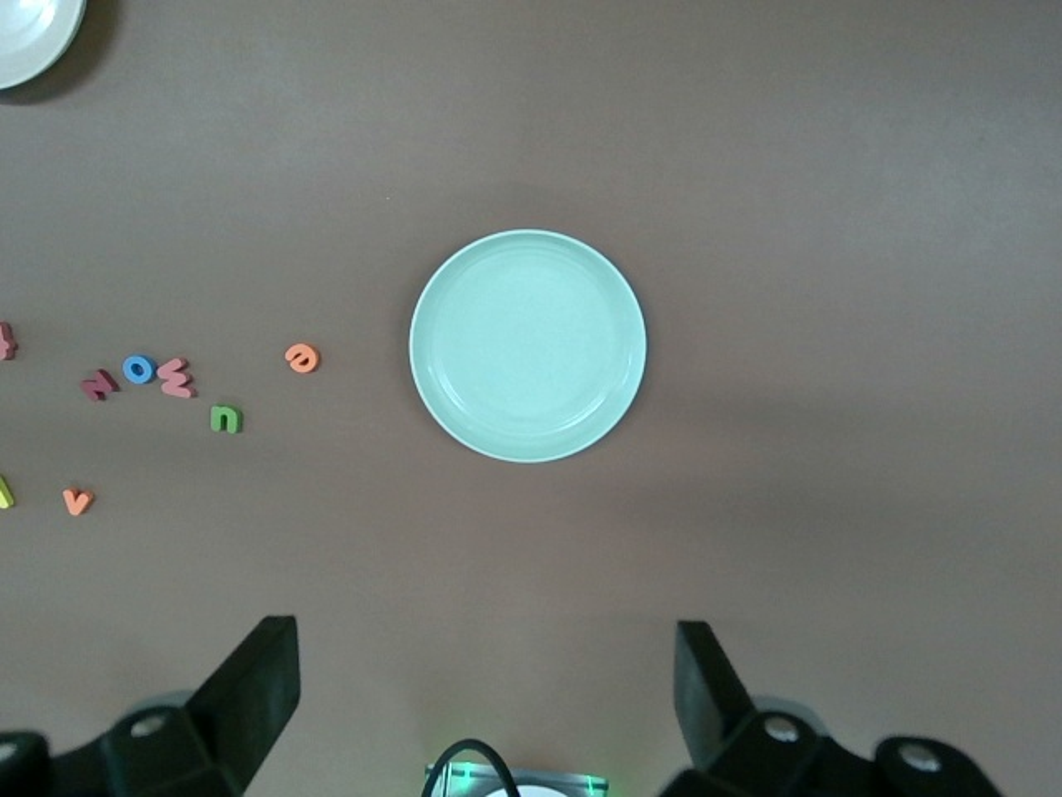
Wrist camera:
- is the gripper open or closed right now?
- it's open, with its two black fingers spread wide apart.
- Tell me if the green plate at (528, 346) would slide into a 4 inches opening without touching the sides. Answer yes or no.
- no
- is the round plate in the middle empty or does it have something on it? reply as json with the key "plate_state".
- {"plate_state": "empty"}
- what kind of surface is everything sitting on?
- it's a plain, smooth grayish-brown surface.
